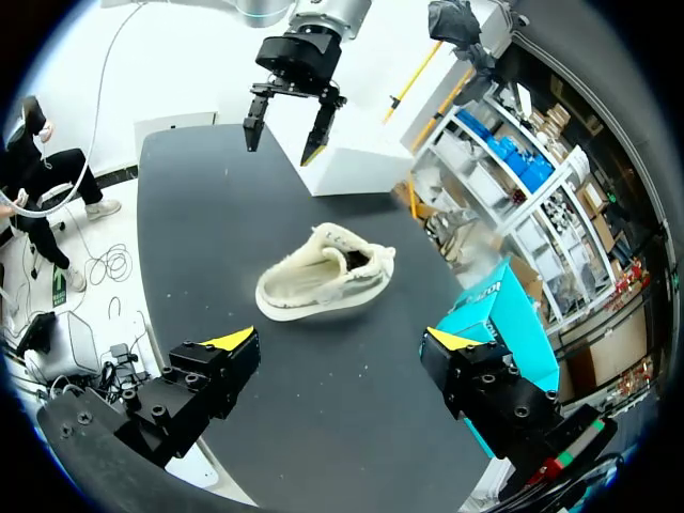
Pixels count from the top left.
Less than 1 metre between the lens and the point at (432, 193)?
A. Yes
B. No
B
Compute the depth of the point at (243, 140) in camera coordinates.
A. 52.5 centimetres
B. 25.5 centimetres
A
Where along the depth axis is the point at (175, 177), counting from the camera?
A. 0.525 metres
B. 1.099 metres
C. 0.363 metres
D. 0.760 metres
C
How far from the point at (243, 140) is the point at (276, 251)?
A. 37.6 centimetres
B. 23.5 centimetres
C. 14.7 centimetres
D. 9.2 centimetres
A
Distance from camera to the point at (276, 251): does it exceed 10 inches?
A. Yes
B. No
A
